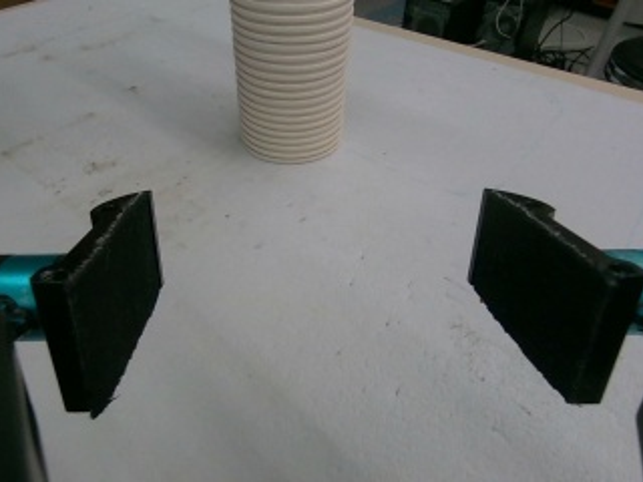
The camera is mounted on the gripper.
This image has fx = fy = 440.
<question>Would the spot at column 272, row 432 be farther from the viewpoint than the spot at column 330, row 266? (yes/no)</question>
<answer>no</answer>
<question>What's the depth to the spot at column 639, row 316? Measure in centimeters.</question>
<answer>About 8.1 cm.</answer>
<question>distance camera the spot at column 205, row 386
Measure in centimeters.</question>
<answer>It's 17.8 cm away.</answer>
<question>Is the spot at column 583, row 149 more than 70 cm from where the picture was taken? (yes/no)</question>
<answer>no</answer>
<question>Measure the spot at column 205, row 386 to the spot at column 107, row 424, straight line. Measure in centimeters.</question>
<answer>Estimated: 4.0 cm.</answer>
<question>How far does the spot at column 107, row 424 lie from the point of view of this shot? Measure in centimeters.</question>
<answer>Looks like 16.4 cm.</answer>
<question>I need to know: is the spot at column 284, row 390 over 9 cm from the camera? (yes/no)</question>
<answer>yes</answer>
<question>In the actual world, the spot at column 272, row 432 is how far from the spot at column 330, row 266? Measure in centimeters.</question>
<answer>About 9.0 cm.</answer>
